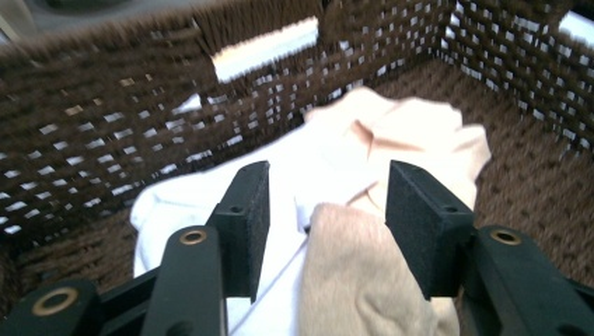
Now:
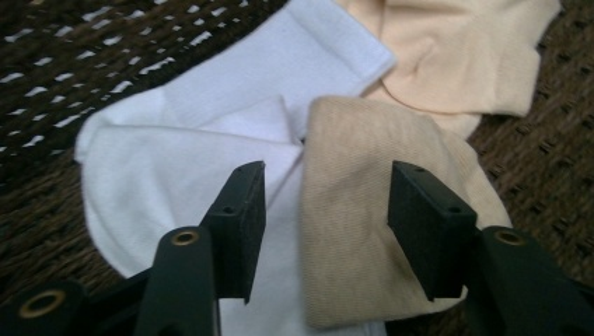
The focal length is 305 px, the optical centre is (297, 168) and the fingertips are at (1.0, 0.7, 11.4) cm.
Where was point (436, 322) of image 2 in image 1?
out of view
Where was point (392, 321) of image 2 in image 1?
out of view
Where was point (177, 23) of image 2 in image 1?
[222, 130]
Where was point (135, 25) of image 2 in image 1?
[196, 131]
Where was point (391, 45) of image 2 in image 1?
[375, 166]
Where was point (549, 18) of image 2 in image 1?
[484, 162]
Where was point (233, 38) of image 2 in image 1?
[259, 143]
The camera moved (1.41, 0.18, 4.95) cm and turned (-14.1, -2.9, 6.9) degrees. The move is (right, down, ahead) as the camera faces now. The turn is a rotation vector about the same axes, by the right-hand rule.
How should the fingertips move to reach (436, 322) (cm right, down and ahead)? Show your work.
In image 1: out of view, so can't triangulate
Depth by eye ~ 11.6 cm
Right of the camera = (x - centre x) * depth / focal length = (436 - 297) * 11.6 / 305 = 5.3 cm
Down from the camera = (y - centre y) * depth / focal length = (322 - 168) * 11.6 / 305 = 5.9 cm
Offset = (right, down, depth) - fingertips = (5.3, 5.9, 11.6) - (1.0, 0.7, 11.4) = (4.3, 5.2, 0.2) cm
Is that point where the fingertips would close? no
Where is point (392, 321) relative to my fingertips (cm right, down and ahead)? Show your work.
In image 1: out of view, so can't triangulate
Depth by eye ~ 12.0 cm
Right of the camera = (x - centre x) * depth / focal length = (392 - 297) * 12.0 / 305 = 3.7 cm
Down from the camera = (y - centre y) * depth / focal length = (321 - 168) * 12.0 / 305 = 6.0 cm
Offset = (right, down, depth) - fingertips = (3.7, 6.0, 12.0) - (1.0, 0.7, 11.4) = (2.7, 5.3, 0.6) cm
Is that point where the fingertips would close? no
